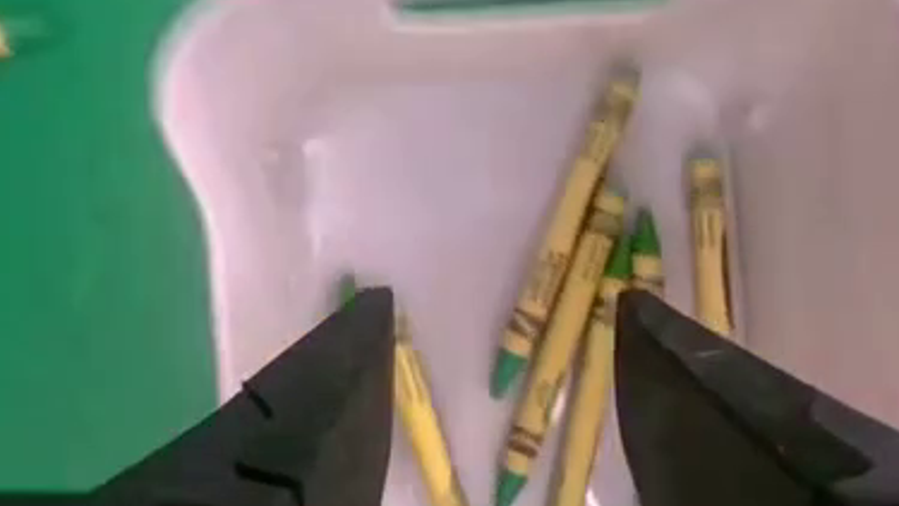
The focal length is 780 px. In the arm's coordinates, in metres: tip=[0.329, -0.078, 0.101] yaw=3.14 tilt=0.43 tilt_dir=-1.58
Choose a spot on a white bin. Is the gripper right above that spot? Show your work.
White bin: pixel (372, 113)
Where the gripper would land: (482, 297)
Error right in the picture: about -0.029 m
Error up in the picture: about 0.049 m
Picture right, in the arm's axes = (cos(yaw), sin(yaw)) = (cos(3.14), sin(3.14)) = (-1.000, 0.002)
Picture up, in the arm's axes = (-sin(yaw), cos(yaw)) = (-0.002, -1.000)
Move = error right * picture right + error up * picture up = -0.029 * (-1.000, 0.002) + 0.049 * (-0.002, -1.000) = (0.029, -0.049) m
New position = tip + move = (0.329, -0.078) + (0.029, -0.049) = (0.358, -0.127) m
Length of the move = sqrt(0.029^2 + (-0.049)^2) = 0.057 m
Lined up (within 0.02 m)? 0.057 >= 0.02, so no
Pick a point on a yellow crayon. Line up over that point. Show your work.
Yellow crayon: pixel (612, 111)
Where the gripper would land: (482, 297)
Error right in the picture: about 0.035 m
Error up in the picture: about 0.050 m
Picture right, in the arm's axes = (cos(yaw), sin(yaw)) = (cos(3.14), sin(3.14)) = (-1.000, 0.002)
Picture up, in the arm's axes = (-sin(yaw), cos(yaw)) = (-0.002, -1.000)
Move = error right * picture right + error up * picture up = 0.035 * (-1.000, 0.002) + 0.050 * (-0.002, -1.000) = (-0.035, -0.050) m
New position = tip + move = (0.329, -0.078) + (-0.035, -0.050) = (0.294, -0.128) m
Length of the move = sqrt((-0.035)^2 + (-0.050)^2) = 0.061 m
Lined up already (within 0.02 m)? 0.061 >= 0.02, so no
